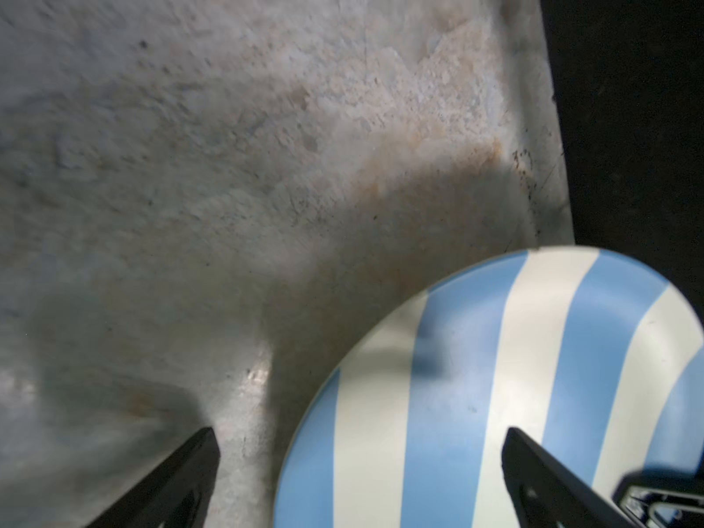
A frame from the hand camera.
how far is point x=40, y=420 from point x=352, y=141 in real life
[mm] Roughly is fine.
It comes to 119 mm.
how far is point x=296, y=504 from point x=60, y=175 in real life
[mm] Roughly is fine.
It comes to 118 mm.
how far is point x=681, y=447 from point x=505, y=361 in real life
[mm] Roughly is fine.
It comes to 117 mm.
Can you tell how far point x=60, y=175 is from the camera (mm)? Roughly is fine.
I'd estimate 74 mm.
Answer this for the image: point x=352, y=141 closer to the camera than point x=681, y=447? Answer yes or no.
yes
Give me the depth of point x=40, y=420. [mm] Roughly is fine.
It's about 80 mm away.
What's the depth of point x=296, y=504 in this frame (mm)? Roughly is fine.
106 mm.
